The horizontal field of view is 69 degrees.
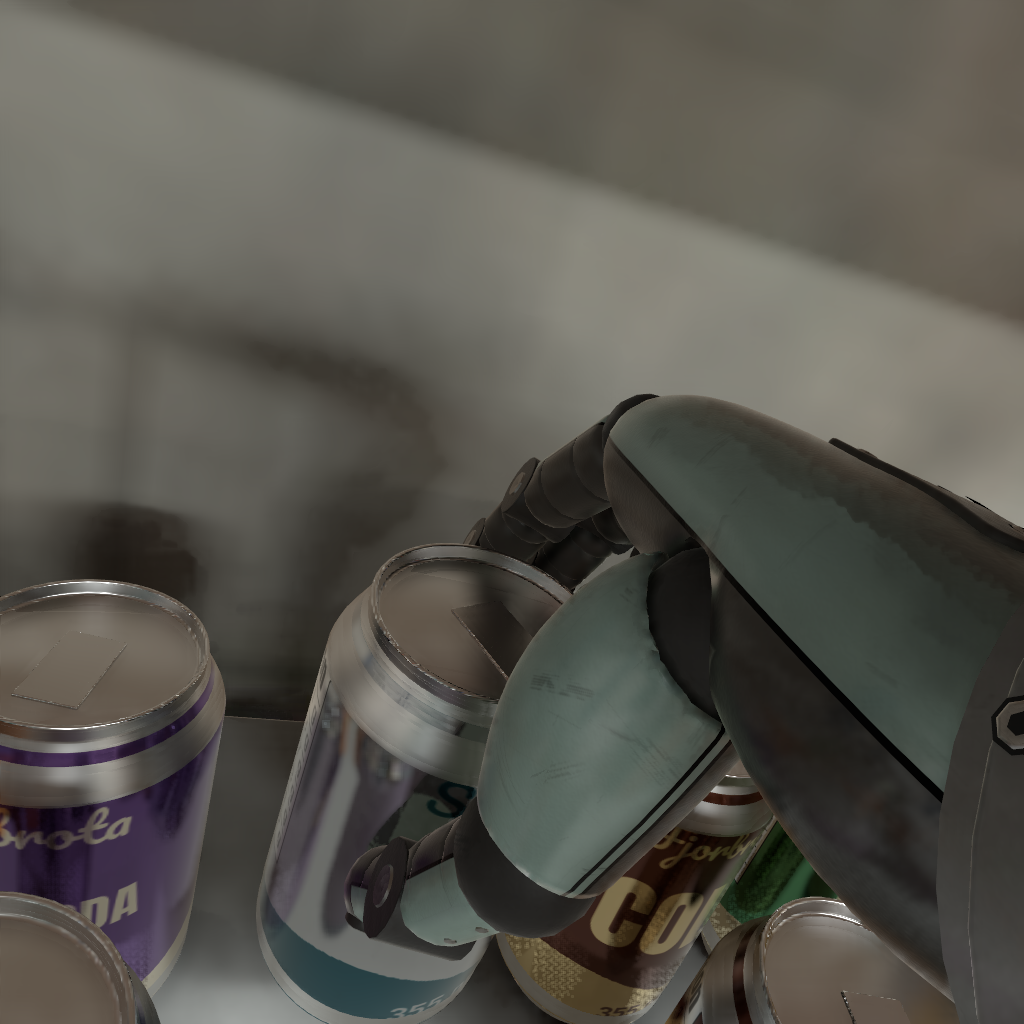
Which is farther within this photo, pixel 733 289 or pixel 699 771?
pixel 733 289

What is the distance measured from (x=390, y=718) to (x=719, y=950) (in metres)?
0.10

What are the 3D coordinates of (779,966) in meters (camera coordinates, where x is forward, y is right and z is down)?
(0.159, 0.057, 0.097)

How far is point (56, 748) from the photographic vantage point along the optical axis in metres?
0.16

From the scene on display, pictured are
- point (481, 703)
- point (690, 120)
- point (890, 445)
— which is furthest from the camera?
point (890, 445)

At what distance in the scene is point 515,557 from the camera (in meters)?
0.19

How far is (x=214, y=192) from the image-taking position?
0.25 metres

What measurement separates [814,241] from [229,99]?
0.22 meters

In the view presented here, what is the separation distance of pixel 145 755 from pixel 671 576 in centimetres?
13.5

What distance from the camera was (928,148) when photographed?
0.29 m

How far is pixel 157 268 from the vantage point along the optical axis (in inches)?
10.17

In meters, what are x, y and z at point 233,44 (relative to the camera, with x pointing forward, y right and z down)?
(0.232, -0.087, -0.145)

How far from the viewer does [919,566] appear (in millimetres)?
68

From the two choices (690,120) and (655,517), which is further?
(690,120)

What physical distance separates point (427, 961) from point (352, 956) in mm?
17

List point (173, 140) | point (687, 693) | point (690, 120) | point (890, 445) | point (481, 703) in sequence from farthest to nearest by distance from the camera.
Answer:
point (890, 445), point (690, 120), point (173, 140), point (481, 703), point (687, 693)

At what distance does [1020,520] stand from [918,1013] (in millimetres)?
323

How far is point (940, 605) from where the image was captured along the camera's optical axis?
0.208ft

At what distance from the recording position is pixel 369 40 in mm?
239

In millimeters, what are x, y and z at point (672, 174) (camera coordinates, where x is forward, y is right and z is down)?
(278, 60, -125)

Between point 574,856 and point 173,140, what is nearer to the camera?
point 574,856

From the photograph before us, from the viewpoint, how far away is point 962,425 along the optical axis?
363 mm

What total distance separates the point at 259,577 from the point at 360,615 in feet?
0.60
